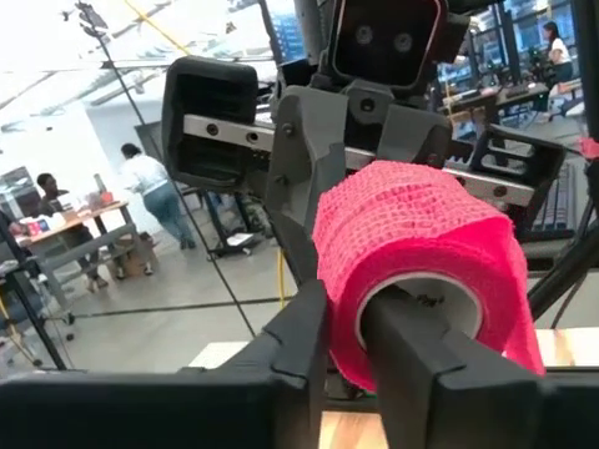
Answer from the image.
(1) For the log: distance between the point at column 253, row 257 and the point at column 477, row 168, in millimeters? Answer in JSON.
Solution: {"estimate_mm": 4327}
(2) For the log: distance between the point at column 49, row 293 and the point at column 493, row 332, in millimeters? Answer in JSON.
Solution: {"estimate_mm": 4683}
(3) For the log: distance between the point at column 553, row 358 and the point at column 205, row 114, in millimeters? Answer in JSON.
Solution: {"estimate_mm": 571}
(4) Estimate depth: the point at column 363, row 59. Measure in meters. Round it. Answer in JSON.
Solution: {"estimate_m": 0.20}
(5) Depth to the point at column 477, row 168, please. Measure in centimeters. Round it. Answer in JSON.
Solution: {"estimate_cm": 19}
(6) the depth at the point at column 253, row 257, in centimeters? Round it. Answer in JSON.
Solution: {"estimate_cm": 446}
